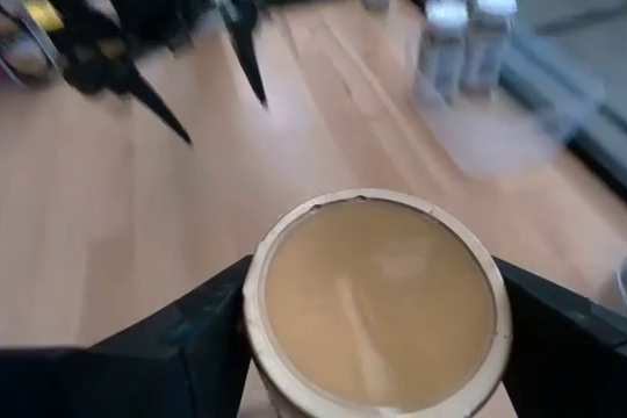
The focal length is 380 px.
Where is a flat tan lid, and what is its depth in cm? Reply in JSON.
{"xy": [375, 298], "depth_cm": 9.5}
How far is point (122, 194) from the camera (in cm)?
41.8
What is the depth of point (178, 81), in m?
0.544
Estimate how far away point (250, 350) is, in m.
0.079
